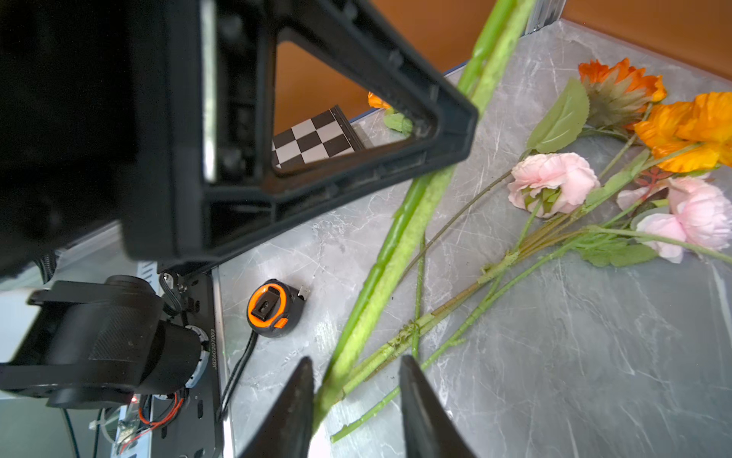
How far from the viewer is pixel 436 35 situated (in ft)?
1.58

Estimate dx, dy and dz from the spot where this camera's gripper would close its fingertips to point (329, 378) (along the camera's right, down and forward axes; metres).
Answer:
(-0.010, 0.007, 0.005)

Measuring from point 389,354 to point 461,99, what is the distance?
0.751 feet

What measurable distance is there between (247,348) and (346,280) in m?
0.13

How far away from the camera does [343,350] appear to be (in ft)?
0.32

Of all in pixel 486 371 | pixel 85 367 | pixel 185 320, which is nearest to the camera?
pixel 85 367

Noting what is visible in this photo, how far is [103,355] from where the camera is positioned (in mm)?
188

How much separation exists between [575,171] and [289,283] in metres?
0.34

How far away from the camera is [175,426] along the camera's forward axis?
0.26m

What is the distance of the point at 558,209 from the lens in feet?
0.89

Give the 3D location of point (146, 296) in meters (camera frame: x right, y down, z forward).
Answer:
(-0.183, 0.061, 0.223)

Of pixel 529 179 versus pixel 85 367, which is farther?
pixel 529 179

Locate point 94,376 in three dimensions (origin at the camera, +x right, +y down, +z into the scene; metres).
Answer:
(-0.186, 0.103, 0.181)

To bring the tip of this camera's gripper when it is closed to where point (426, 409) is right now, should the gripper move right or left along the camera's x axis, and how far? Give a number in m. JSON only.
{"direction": "right", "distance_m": 0.019}

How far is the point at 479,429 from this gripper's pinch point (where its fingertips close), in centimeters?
19.5

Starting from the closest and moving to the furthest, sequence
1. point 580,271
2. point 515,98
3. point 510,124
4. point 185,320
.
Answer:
point 580,271
point 185,320
point 510,124
point 515,98

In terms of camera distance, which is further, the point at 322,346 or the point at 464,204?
the point at 464,204

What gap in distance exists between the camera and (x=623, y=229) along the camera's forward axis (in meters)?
0.24

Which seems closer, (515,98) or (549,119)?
(549,119)

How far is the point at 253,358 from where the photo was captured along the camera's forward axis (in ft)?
0.94

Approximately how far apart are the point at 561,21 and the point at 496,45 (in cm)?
62.6

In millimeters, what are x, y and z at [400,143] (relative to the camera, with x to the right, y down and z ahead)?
(13, -21, 75)

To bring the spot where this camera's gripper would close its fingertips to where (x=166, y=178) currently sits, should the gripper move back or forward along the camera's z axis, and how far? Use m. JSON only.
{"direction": "back", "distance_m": 0.049}

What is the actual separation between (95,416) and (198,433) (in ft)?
0.48

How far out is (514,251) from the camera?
10.55 inches

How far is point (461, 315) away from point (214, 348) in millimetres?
281

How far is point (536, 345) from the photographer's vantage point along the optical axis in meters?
0.23
